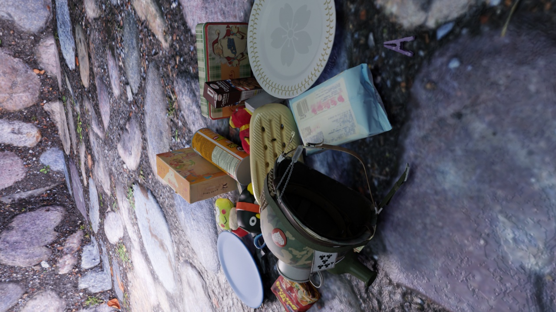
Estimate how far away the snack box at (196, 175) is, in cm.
106.4
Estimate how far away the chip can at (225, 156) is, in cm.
99.1
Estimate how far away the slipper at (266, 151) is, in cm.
80.0
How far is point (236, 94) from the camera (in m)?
0.803
